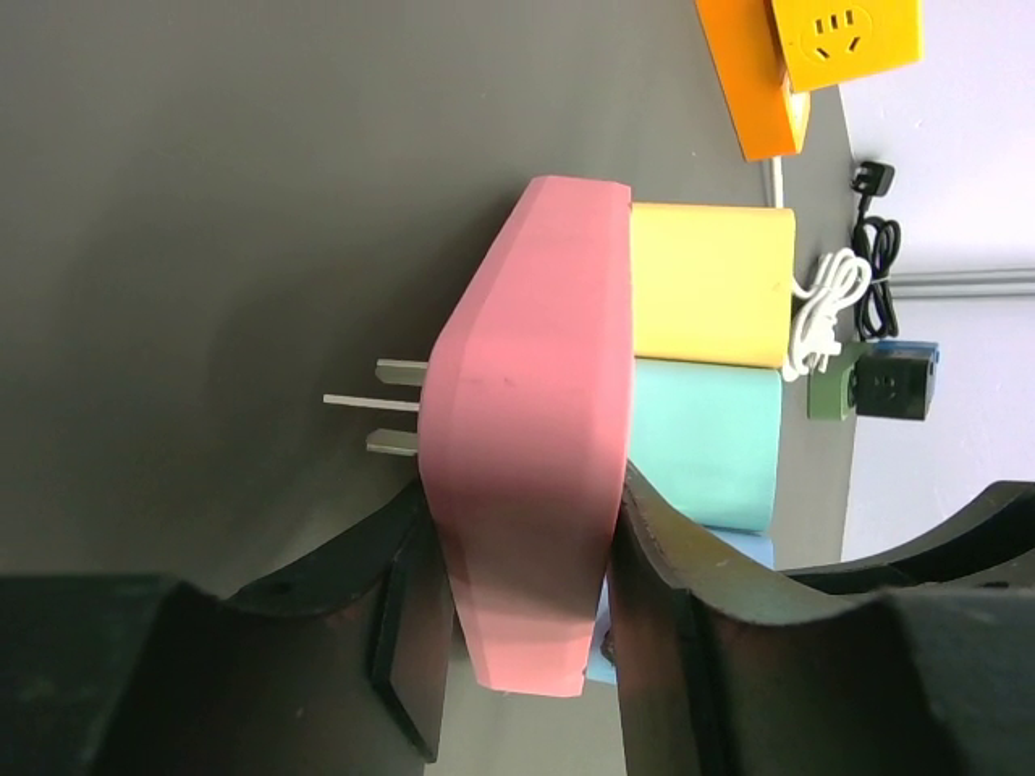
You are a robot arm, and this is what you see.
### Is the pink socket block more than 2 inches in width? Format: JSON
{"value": false}

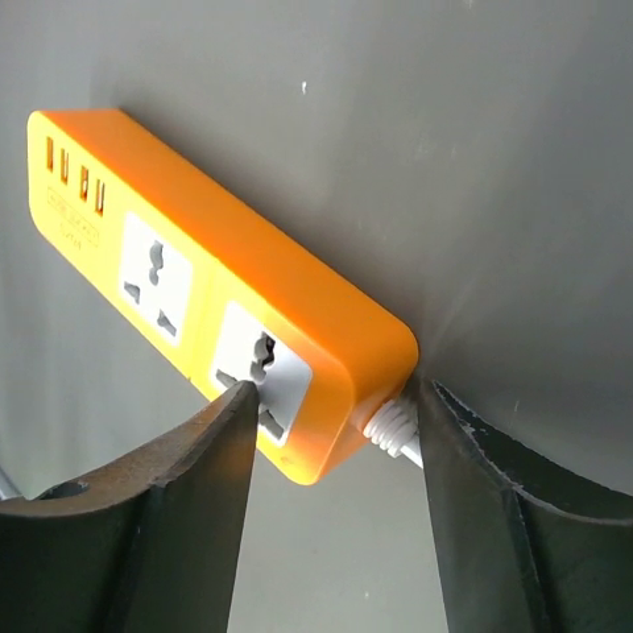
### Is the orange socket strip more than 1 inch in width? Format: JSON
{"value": true}

